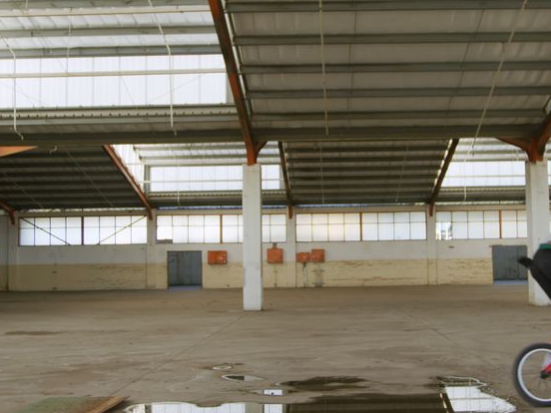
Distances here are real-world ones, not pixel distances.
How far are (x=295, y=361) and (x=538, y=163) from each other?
45.3ft

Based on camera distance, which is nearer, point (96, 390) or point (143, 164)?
point (96, 390)

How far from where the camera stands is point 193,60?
24554mm

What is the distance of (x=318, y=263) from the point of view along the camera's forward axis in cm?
3768

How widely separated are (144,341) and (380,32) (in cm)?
848

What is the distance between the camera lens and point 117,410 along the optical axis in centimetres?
709

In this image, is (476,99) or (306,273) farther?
(306,273)

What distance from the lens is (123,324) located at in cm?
1797

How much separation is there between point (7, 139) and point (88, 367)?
1475 centimetres

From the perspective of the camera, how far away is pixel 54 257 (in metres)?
38.8

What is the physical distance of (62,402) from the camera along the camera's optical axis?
24.6ft

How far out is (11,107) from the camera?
23.7 m

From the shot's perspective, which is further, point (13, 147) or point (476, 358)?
point (13, 147)

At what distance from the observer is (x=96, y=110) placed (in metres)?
22.6

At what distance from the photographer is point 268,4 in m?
15.9

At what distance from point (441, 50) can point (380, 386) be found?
36.9 feet

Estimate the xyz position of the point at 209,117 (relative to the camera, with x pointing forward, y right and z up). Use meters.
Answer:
(22.07, -1.90, 2.58)

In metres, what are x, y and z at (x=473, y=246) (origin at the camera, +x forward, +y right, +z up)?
(37.50, 9.90, -2.02)

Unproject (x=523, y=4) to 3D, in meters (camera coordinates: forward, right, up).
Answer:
(15.50, 5.15, 4.20)

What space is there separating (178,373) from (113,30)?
51.4 feet

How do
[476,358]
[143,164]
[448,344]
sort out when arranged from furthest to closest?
1. [143,164]
2. [448,344]
3. [476,358]

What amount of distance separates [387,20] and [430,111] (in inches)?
179

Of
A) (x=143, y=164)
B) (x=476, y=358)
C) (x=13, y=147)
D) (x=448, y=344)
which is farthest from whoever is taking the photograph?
(x=143, y=164)
